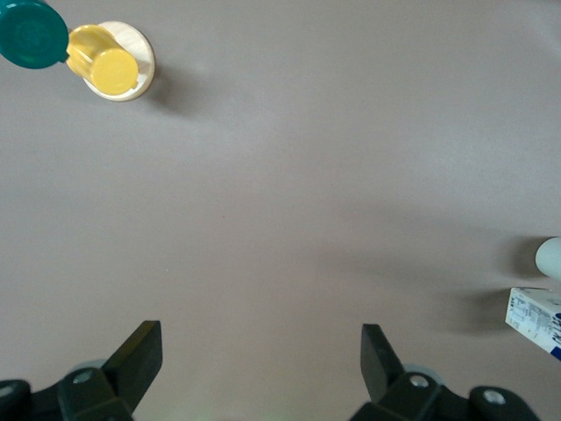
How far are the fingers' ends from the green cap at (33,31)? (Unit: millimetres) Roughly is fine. 385 mm
